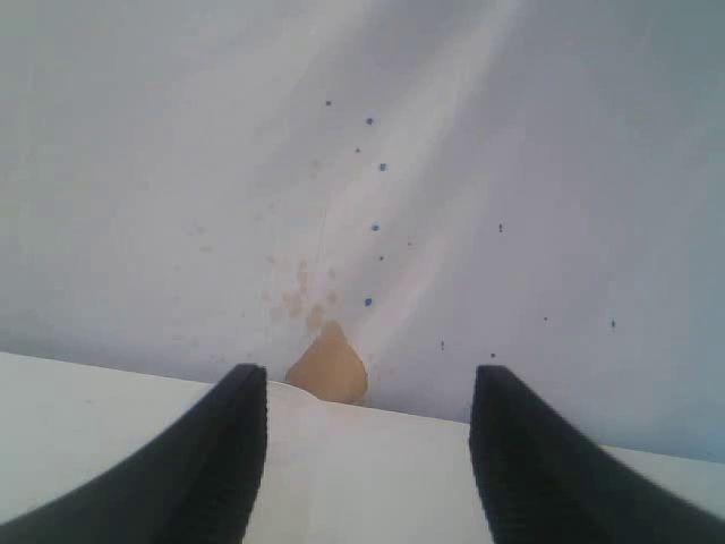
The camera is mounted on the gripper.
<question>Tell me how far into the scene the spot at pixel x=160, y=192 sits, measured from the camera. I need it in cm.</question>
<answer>67</answer>
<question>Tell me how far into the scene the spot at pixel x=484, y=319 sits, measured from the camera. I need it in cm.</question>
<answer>74</answer>
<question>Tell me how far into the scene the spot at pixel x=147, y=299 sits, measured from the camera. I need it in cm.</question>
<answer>69</answer>
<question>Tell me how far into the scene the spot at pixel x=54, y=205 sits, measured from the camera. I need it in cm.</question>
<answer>66</answer>
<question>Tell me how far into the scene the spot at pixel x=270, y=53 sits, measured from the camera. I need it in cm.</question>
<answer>65</answer>
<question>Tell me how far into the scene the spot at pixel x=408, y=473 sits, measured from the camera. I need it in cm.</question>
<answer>59</answer>
